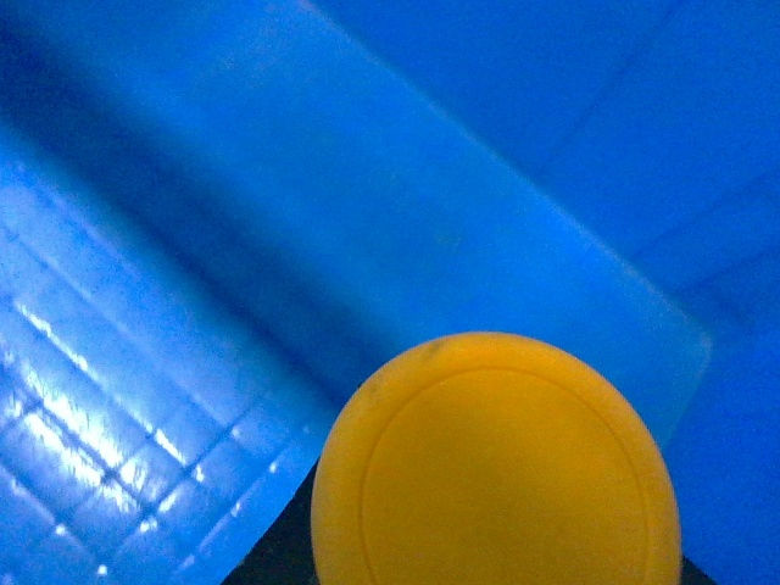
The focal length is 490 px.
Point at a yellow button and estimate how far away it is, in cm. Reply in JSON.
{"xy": [485, 462], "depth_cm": 6.3}
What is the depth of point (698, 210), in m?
0.201
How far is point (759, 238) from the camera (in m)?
0.193
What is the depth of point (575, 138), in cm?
21.6
